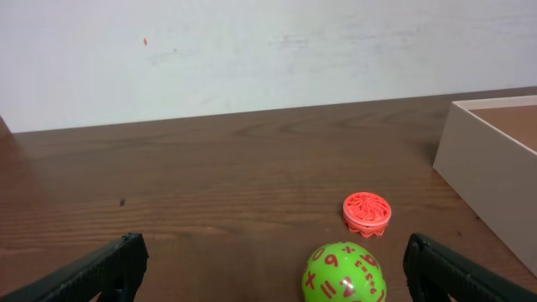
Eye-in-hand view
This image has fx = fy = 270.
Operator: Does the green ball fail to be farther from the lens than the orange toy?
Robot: yes
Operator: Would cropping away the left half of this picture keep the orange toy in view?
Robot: yes
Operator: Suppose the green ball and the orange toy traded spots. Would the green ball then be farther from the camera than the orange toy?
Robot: yes
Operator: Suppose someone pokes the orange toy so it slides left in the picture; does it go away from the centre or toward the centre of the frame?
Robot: toward the centre
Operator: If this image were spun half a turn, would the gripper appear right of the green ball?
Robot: yes
